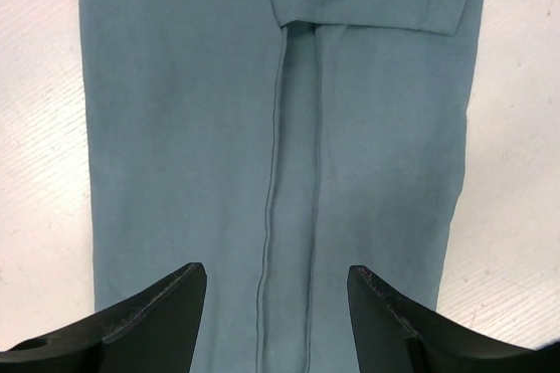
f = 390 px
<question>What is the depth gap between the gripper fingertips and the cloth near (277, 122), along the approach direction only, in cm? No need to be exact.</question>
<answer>Close to 14 centimeters.</answer>
